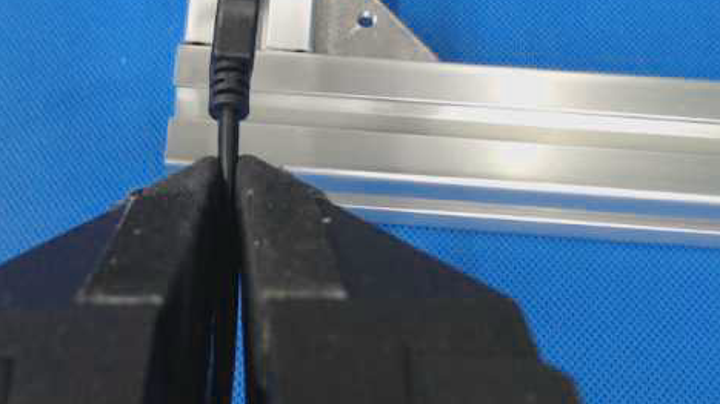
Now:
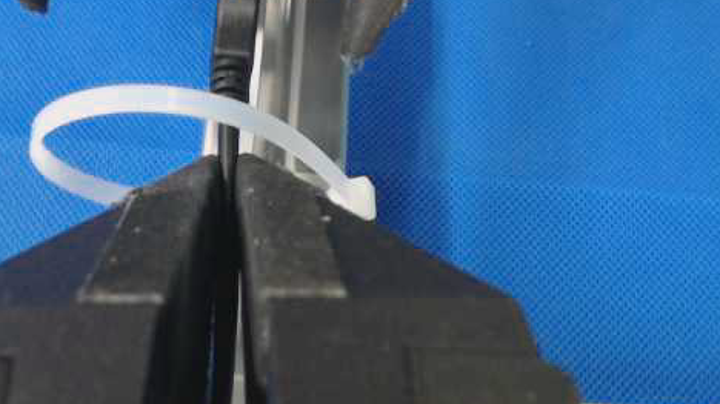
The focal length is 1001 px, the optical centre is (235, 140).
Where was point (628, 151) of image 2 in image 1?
out of view
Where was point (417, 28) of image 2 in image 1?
out of view
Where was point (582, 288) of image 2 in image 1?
[526, 14]
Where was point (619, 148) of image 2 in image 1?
out of view
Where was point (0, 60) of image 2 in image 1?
out of view
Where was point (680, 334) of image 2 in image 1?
[609, 47]
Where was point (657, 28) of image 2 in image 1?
out of view
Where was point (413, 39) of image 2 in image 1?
out of view
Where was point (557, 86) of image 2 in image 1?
out of view
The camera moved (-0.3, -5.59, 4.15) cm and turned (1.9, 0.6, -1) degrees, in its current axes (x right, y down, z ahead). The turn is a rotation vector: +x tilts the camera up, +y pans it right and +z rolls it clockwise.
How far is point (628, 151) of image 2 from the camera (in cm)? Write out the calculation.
Match in image 1: out of view, so can't triangulate
Estimated depth ≈ 23.7 cm
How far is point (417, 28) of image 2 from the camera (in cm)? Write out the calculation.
Match in image 1: out of view, so can't triangulate
Estimated depth ≈ 25.2 cm
